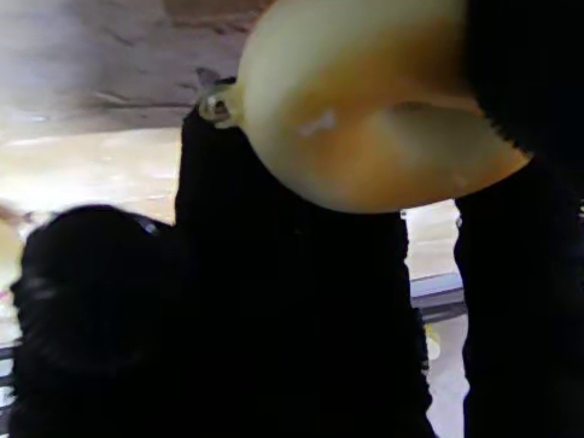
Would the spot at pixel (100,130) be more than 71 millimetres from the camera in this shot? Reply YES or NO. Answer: YES
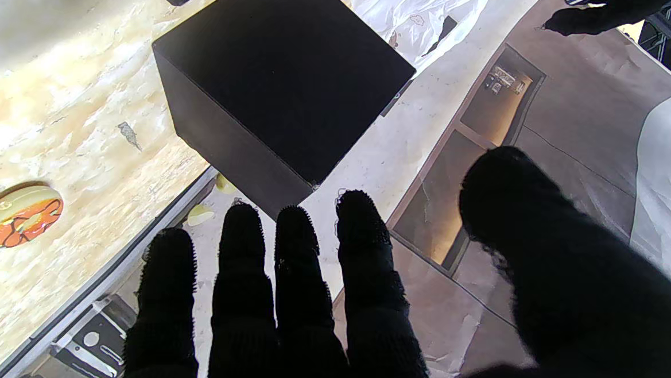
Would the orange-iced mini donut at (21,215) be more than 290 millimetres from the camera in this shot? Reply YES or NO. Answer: NO
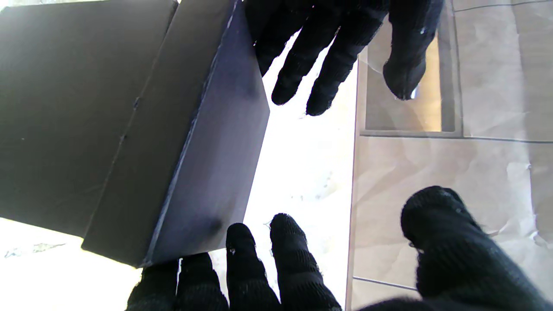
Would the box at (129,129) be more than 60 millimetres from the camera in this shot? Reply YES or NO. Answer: YES
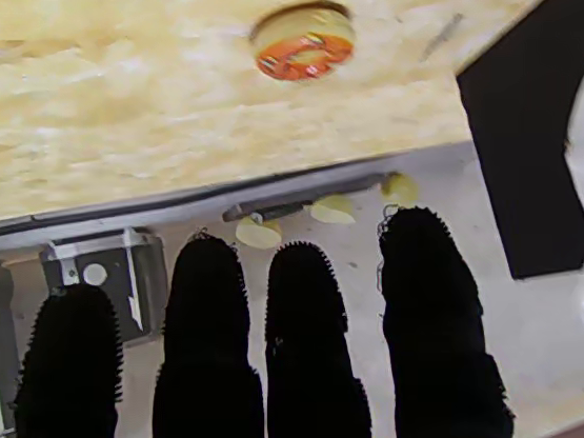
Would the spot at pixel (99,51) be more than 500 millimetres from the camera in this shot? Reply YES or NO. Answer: NO
